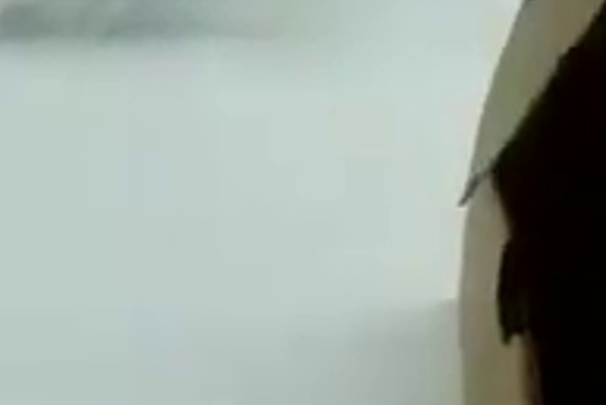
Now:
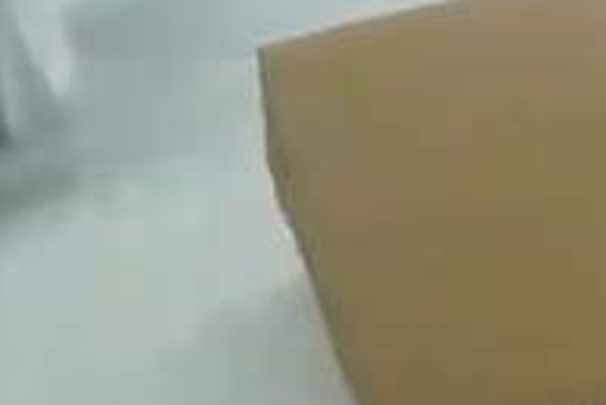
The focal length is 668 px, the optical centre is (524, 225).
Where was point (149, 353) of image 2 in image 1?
[249, 177]
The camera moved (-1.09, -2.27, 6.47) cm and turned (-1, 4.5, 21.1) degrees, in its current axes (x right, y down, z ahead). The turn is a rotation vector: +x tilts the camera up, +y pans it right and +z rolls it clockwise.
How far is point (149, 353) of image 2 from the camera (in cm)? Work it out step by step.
Match in image 1: (249, 177)
Lens distortion: too large to triangulate
Depth by eye ≈ 21.6 cm
